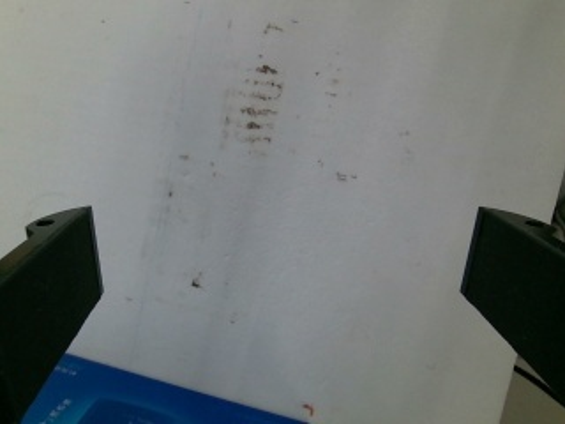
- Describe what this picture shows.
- Two gripper fingers are seen above a pale surface marked with dark smudges, with part of a blue printed item at the bottom left.
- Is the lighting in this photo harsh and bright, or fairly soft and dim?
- The lighting is fairly soft and dim.
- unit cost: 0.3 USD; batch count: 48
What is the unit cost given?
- The unit cost is 0.3 USD.
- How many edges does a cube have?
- Twelve edges
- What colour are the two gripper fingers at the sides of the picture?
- The gripper fingers are black.
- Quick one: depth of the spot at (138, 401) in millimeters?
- The scene depth at the spot at (138, 401) is 273 mm.
